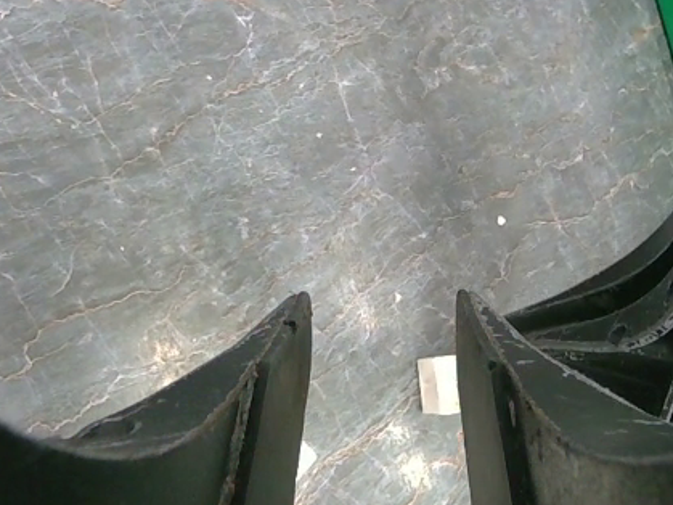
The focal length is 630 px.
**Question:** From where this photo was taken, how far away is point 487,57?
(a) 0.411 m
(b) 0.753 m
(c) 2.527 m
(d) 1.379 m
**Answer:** a

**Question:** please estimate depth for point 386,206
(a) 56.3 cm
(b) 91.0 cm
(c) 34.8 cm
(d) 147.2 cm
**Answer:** c

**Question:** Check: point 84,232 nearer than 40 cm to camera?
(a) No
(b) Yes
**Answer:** b

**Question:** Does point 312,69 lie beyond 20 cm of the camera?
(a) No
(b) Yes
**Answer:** b

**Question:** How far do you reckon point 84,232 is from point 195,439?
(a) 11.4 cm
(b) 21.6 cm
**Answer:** b

